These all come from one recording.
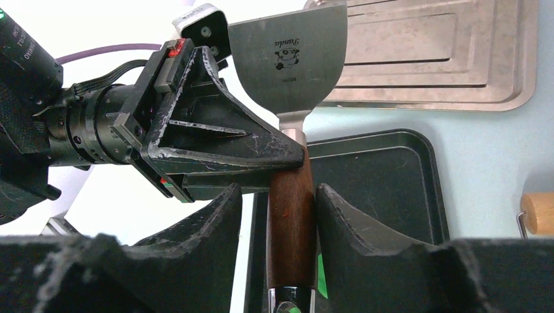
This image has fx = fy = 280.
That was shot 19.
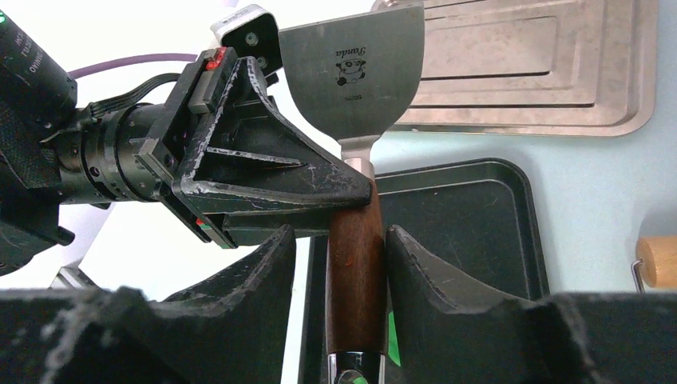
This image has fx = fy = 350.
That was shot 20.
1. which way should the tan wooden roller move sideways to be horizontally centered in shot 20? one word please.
Left
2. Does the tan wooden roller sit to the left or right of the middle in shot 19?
Right
